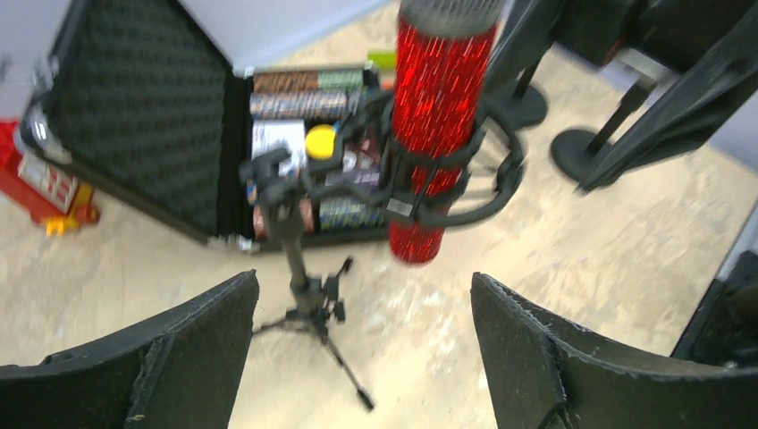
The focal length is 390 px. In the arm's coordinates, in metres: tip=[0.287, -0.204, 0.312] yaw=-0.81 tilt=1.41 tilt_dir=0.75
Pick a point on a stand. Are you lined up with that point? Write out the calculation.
Stand: at (319, 306)
Going straight down, the gripper lands at: (360, 393)
Gap right in the picture ~ -0.036 m
Gap up in the picture ~ 0.048 m
Picture right, in the arm's axes = (cos(yaw), sin(yaw)) = (cos(-0.81), sin(-0.81)) = (0.689, -0.724)
Picture up, in the arm's axes = (-sin(yaw), cos(yaw)) = (0.724, 0.689)
Move = gap right * picture right + gap up * picture up = -0.036 * (0.689, -0.724) + 0.048 * (0.724, 0.689) = (0.010, 0.059) m
New position = tip + move = (0.287, -0.204) + (0.010, 0.059) = (0.297, -0.145) m
Distance to move = sqrt(0.010**2 + 0.059**2) = 0.060 m
Lined up (within 0.02 m)? 0.060 >= 0.02, so no
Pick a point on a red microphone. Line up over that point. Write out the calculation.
Red microphone: at (446, 27)
Going straight down, the gripper lands at: (360, 393)
Gap right in the picture ~ 0.027 m
Gap up in the picture ~ 0.070 m
Picture right, in the arm's axes = (cos(yaw), sin(yaw)) = (cos(-0.81), sin(-0.81)) = (0.689, -0.724)
Picture up, in the arm's axes = (-sin(yaw), cos(yaw)) = (0.724, 0.689)
Move = gap right * picture right + gap up * picture up = 0.027 * (0.689, -0.724) + 0.070 * (0.724, 0.689) = (0.069, 0.029) m
New position = tip + move = (0.287, -0.204) + (0.069, 0.029) = (0.356, -0.175) m
Distance to move = sqrt(0.069**2 + 0.029**2) = 0.075 m
Already lined up (within 0.02 m)? 0.075 >= 0.02, so no
